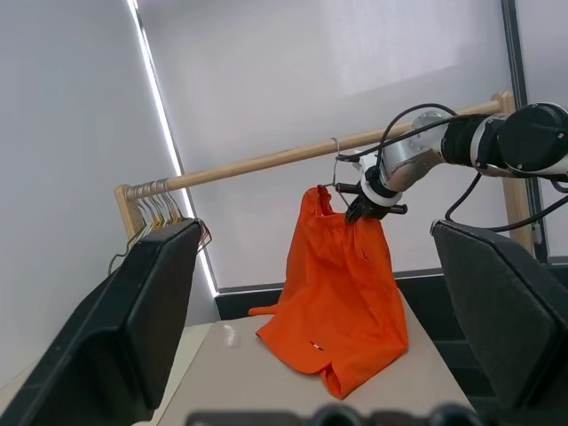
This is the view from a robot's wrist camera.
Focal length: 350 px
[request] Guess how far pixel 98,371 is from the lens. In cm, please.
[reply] Its depth is about 6.4 cm.
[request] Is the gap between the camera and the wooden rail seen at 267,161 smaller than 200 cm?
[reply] Yes
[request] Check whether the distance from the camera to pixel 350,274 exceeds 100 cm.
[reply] No
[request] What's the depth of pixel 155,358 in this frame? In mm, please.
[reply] Depth: 72 mm.
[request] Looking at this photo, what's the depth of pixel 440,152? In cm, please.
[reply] Roughly 42.2 cm.
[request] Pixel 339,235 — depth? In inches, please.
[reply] The camera is 25.0 in from pixel 339,235.
